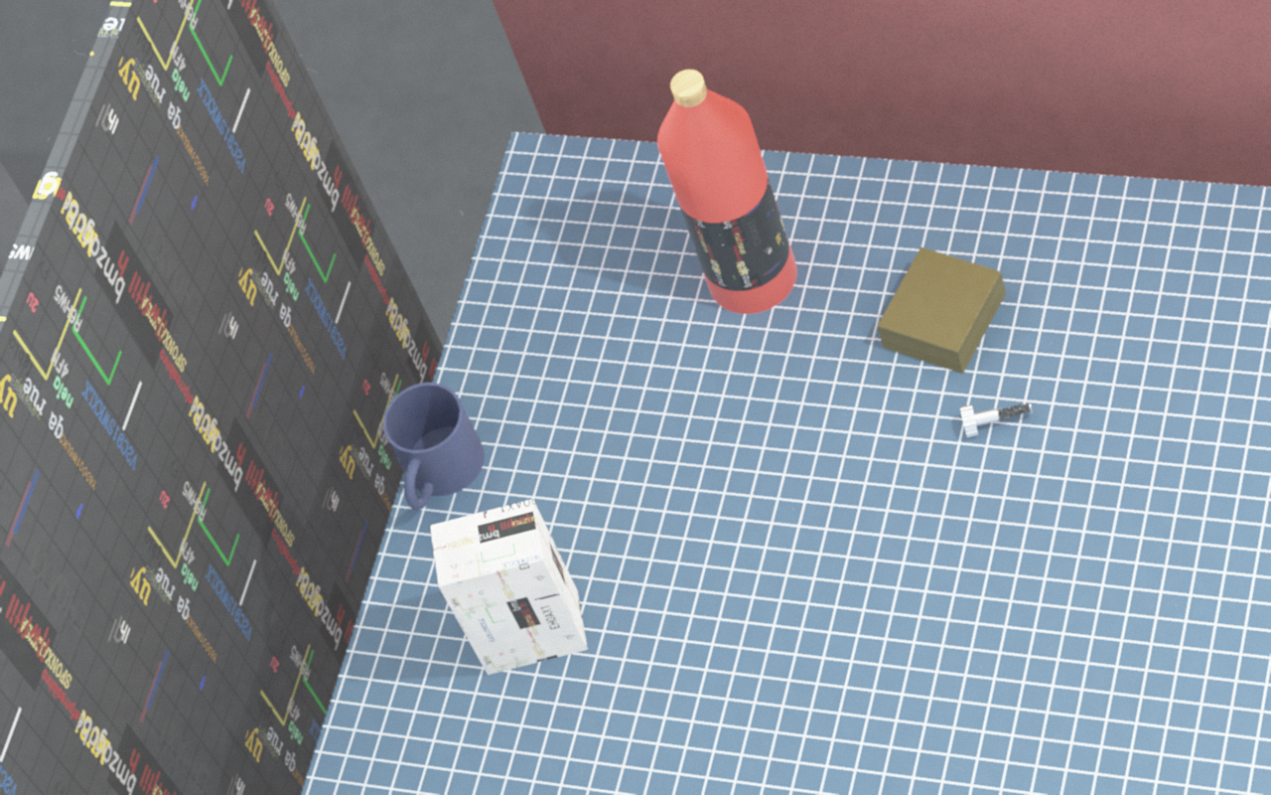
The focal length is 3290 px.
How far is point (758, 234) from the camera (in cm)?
309.2
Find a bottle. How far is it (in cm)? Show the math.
Position in the image: (726, 198)
Opposite edges: (679, 205), (768, 176)
Span in pixels = √((768 − 679)² + (205 − 176)²) = 94 px
Physical span ≈ 8.6 cm
Depth = focal length × physical span / span in pixels = 3290 × 8.6 / 94 = 301.0 cm
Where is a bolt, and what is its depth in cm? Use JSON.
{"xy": [989, 416], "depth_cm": 304.4}
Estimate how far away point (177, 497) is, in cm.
319.5
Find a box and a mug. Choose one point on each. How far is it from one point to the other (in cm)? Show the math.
Box: at (941, 309), depth ≈ 309.4 cm
Mug: at (432, 441), depth ≈ 318.6 cm
Difference in the image plane ≈ 50.0 cm
Depth difference = 318.6 − 309.4 = 9.2 cm
Total distance = √(difference in the image plane² + depth difference²) = √(50.0² + 9.2²) = 50.8 cm
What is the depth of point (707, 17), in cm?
325.1
